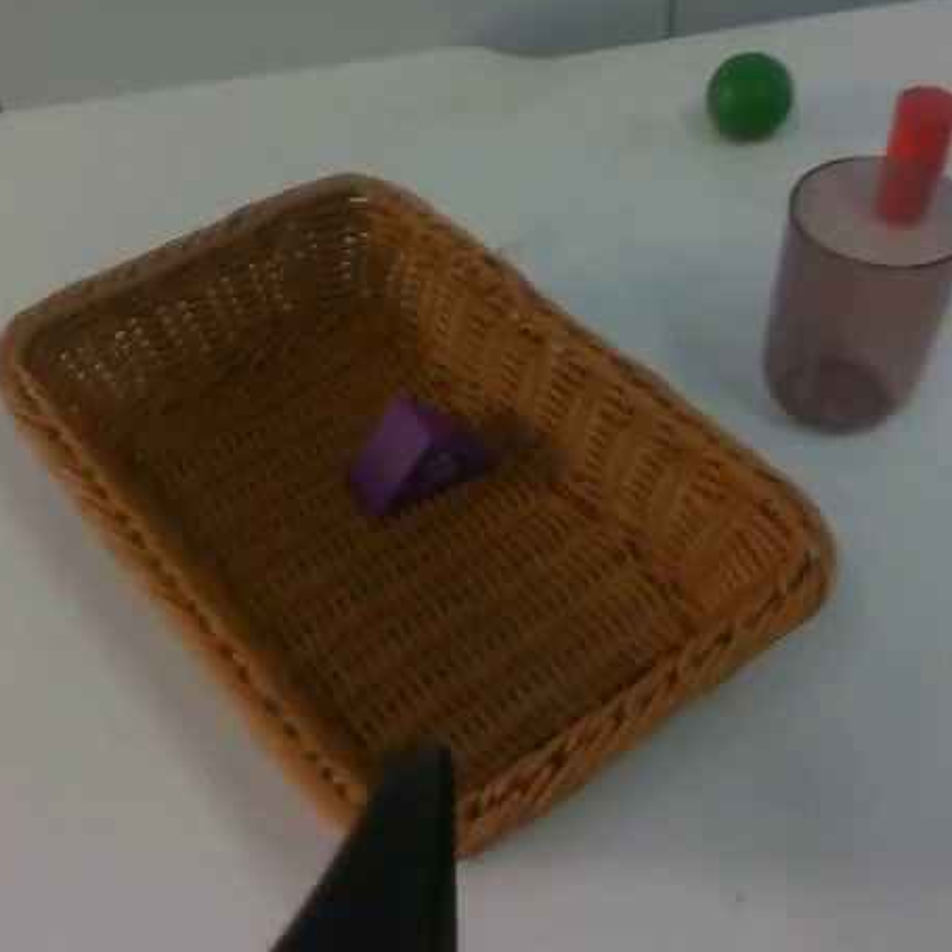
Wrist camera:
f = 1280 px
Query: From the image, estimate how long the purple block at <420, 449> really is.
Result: It's 0.055 metres long.
